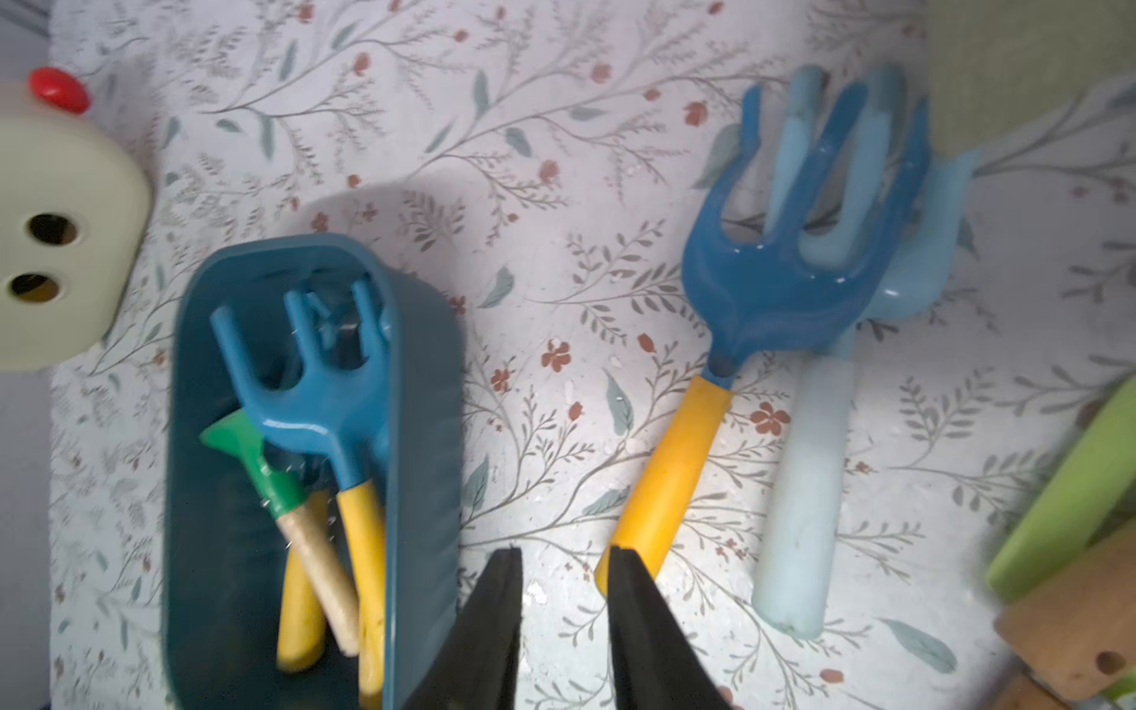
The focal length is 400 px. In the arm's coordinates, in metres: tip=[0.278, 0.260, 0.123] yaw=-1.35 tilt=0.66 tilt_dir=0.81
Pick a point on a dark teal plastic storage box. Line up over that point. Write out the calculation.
Dark teal plastic storage box: at (424, 429)
Where the gripper would land: (642, 485)
Offset right in the picture ≈ -0.095 m
Offset up in the picture ≈ 0.021 m
Picture right, in the arm's axes = (cos(yaw), sin(yaw)) = (cos(-1.35), sin(-1.35)) = (0.219, -0.976)
Picture up, in the arm's axes = (-sin(yaw), cos(yaw)) = (0.976, 0.219)
Move = offset right · picture right + offset up · picture up = -0.095 · (0.219, -0.976) + 0.021 · (0.976, 0.219) = (0.000, 0.097) m
Target = tip + move = (0.278, 0.260) + (0.000, 0.097) = (0.278, 0.357) m
Distance to move = √(0.000² + 0.097²) = 0.097 m
Lined up already (within 0.02 m)? 0.097 ≥ 0.02, so no
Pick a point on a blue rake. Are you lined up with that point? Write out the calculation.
Blue rake: at (767, 290)
Where the gripper would land: (642, 485)
Offset right in the picture ≈ 0.051 m
Offset up in the picture ≈ 0.077 m
Picture right, in the arm's axes = (cos(yaw), sin(yaw)) = (cos(-1.35), sin(-1.35)) = (0.219, -0.976)
Picture up, in the arm's axes = (-sin(yaw), cos(yaw)) = (0.976, 0.219)
Move = offset right · picture right + offset up · picture up = 0.051 · (0.219, -0.976) + 0.077 · (0.976, 0.219) = (0.086, -0.033) m
Target = tip + move = (0.278, 0.260) + (0.086, -0.033) = (0.364, 0.227) m
Distance to move = √(0.086² + (-0.033)²) = 0.092 m
Lined up (within 0.02 m)? 0.092 ≥ 0.02, so no
